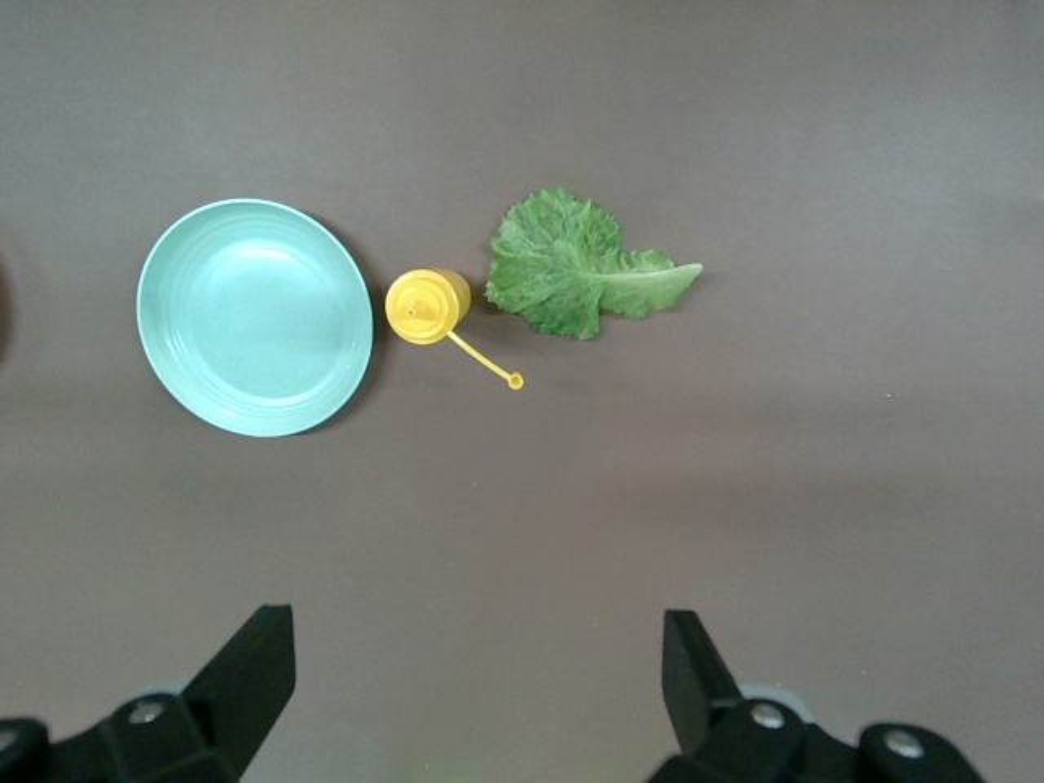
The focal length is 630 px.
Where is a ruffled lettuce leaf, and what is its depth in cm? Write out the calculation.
Position in the image: (581, 278)
Opposite edges: (499, 227), (646, 314)
Apparent size = sqrt((646 - 499)^2 + (314 - 227)^2) = 171 px
Actual size: about 14.3 cm
Depth = focal length * actual size / apparent size = 630 * 14.3 / 171 = 52.7 cm
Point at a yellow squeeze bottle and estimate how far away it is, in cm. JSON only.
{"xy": [431, 305], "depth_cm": 39.9}
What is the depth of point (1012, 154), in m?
0.516
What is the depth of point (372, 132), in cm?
51.7
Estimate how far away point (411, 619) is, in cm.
61.1
